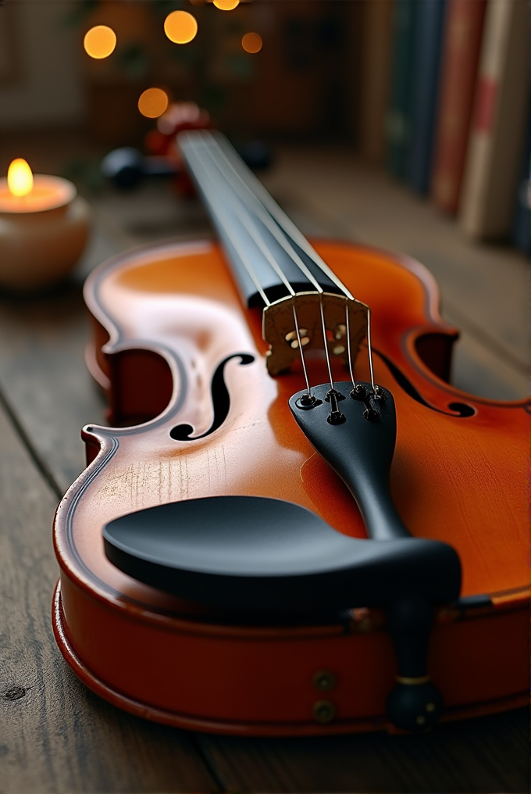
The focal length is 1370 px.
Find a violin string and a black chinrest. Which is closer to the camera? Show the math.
Violin string: pixel (262, 248), depth ~ 67.9 cm
Black chinrest: pixel (272, 558), depth ~ 49.2 cm
Depths: 49.2 < 67.9
Closer: black chinrest
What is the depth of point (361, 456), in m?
0.53
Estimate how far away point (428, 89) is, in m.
0.96
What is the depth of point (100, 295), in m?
0.71
